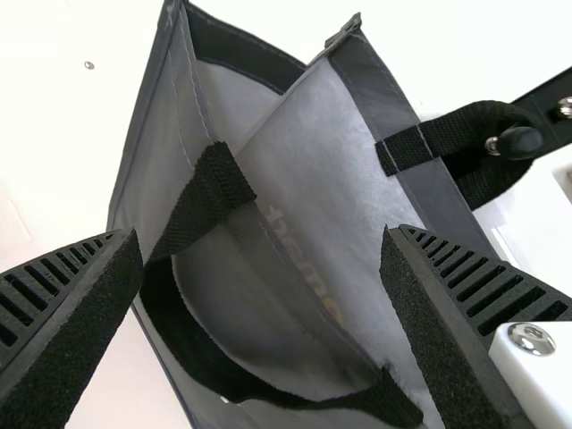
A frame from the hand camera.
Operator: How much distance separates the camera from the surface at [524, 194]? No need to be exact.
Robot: 15 inches
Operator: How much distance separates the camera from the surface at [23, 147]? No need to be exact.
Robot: 18 inches
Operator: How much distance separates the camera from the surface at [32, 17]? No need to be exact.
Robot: 22 inches
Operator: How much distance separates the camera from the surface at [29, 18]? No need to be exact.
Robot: 21 inches
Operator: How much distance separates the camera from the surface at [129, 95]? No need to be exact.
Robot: 22 inches
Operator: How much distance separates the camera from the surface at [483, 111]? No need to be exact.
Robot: 8 inches
